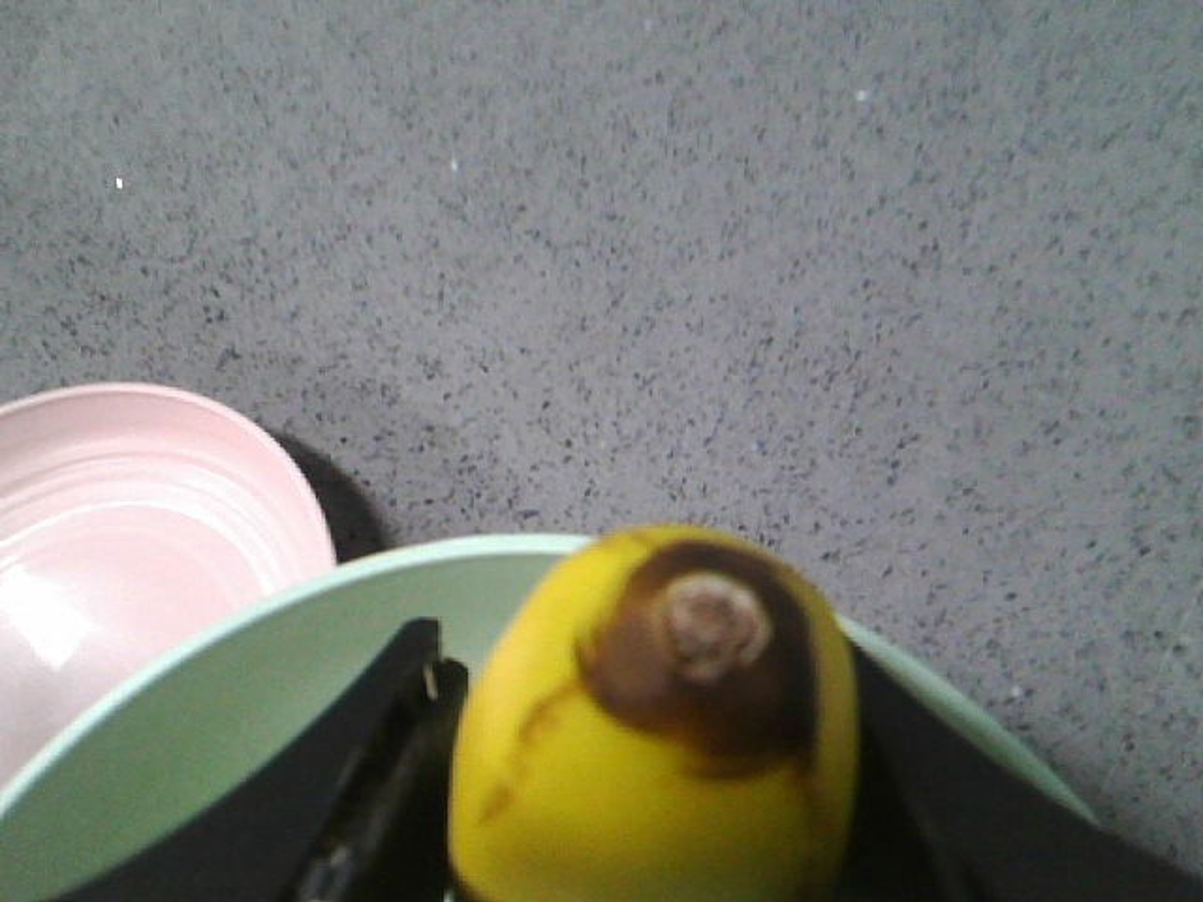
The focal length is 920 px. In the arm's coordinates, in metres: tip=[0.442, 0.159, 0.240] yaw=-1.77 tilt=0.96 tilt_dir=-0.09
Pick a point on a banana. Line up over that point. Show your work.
Banana: at (658, 743)
Going straight down, the gripper lands at: (619, 683)
Gap right in the image ≈ 0.009 m
Gap up in the image ≈ -0.019 m
Image right, in the arm's axes = (cos(yaw), sin(yaw)) = (cos(-1.77), sin(-1.77)) = (-0.198, -0.980)
Image up, in the arm's axes = (-sin(yaw), cos(yaw)) = (0.980, -0.198)
Move = gap right * image right + gap up * image up = 0.009 * (-0.198, -0.980) + (-0.019) * (0.980, -0.198) = (-0.020, -0.005) m
New position = tip + move = (0.442, 0.159) + (-0.020, -0.005) = (0.422, 0.154) m
Distance to move = sqrt((-0.020)^2 + (-0.005)^2) = 0.021 m
Lined up to begin with (within 0.02 m)? 0.021 >= 0.02, so no
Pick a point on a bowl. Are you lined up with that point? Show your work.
Bowl: at (156, 512)
Going straight down, the gripper lands at: (619, 683)
Gap right in the image ≈ -0.161 m
Gap up in the image ≈ 0.103 m
Image right, in the arm's axes = (cos(yaw), sin(yaw)) = (cos(-1.77), sin(-1.77)) = (-0.198, -0.980)
Image up, in the arm's axes = (-sin(yaw), cos(yaw)) = (0.980, -0.198)
Move = gap right * image right + gap up * image up = -0.161 * (-0.198, -0.980) + 0.103 * (0.980, -0.198) = (0.133, 0.137) m
New position = tip + move = (0.442, 0.159) + (0.133, 0.137) = (0.575, 0.296) m
Distance to move = sqrt(0.133^2 + 0.137^2) = 0.191 m
Lined up (within 0.02 m)? 0.191 >= 0.02, so no
